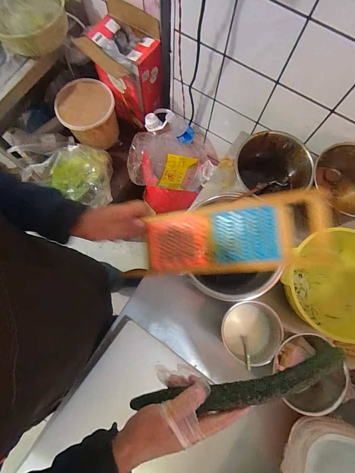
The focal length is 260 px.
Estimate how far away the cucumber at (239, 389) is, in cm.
33.8
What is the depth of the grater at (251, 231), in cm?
38.9
